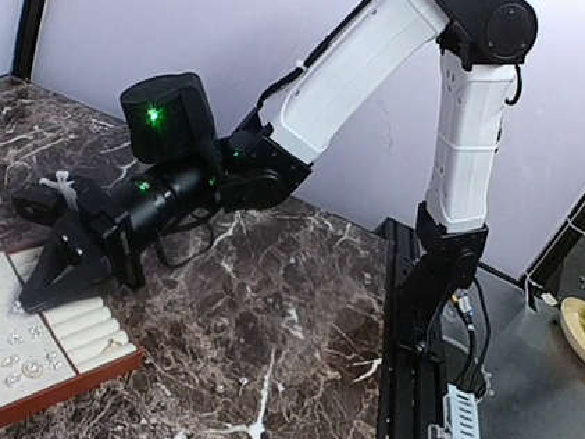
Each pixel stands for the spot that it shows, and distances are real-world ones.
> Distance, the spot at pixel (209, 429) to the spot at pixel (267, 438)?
approx. 5.0 centimeters
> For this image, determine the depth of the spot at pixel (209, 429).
approx. 35.3 centimeters
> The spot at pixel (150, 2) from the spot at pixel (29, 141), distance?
approx. 30.2 centimeters
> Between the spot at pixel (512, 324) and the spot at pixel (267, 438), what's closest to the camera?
the spot at pixel (267, 438)
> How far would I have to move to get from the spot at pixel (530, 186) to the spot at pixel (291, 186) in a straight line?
approx. 50.1 centimeters
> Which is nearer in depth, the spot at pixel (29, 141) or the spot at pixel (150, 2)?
the spot at pixel (29, 141)
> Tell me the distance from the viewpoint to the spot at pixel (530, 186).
approx. 72.3 centimeters
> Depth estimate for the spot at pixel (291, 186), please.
approx. 41.4 centimeters
